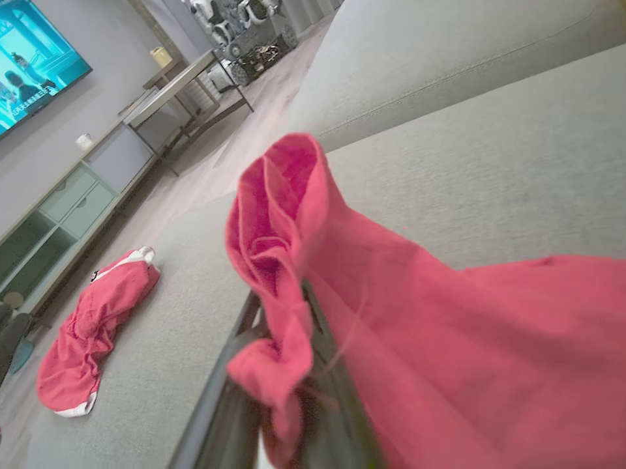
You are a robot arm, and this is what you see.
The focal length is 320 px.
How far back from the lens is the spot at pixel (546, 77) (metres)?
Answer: Approximately 0.314 metres.
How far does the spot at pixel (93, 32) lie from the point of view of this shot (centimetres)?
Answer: 258.5 centimetres or so.
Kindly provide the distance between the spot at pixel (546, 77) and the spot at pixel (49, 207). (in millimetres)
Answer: Around 2301 millimetres.
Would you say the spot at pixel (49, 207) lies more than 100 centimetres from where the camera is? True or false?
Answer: True
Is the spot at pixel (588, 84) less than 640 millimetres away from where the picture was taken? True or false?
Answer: True
